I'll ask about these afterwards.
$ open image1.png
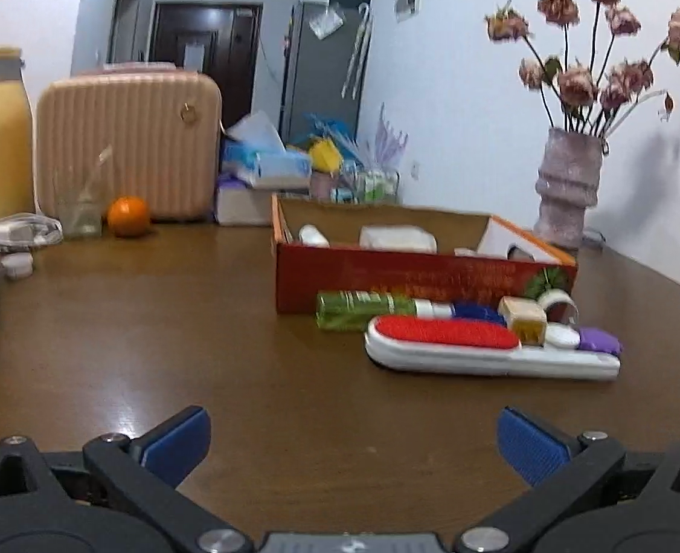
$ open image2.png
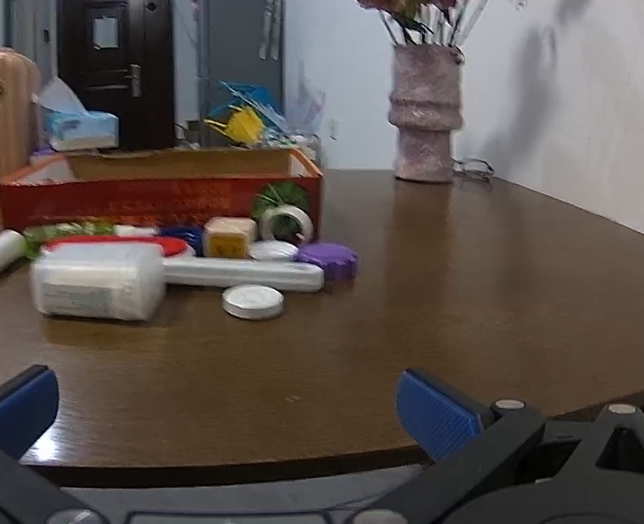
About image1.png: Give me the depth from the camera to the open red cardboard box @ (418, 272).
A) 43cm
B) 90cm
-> A
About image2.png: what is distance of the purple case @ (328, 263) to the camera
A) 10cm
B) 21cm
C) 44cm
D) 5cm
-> C
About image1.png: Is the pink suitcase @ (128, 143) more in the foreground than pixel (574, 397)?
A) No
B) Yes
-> A
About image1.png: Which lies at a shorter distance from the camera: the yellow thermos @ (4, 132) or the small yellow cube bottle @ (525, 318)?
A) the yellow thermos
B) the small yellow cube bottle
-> B
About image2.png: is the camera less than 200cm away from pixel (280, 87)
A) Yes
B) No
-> B
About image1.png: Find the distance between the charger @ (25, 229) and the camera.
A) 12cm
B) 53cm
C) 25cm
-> B
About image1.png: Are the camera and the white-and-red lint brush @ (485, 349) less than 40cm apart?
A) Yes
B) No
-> A
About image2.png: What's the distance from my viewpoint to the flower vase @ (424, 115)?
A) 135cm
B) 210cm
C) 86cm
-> C
